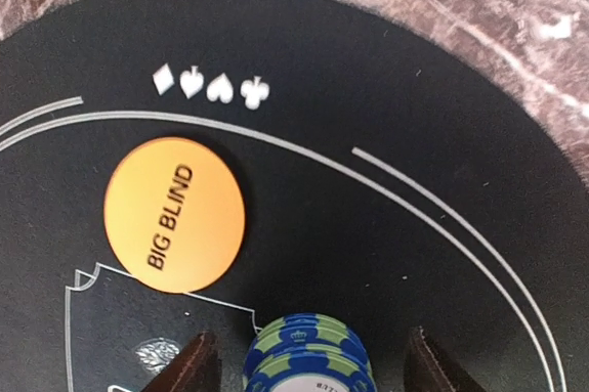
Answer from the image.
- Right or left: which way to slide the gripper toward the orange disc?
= left
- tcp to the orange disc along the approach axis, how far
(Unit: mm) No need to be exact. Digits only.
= 29
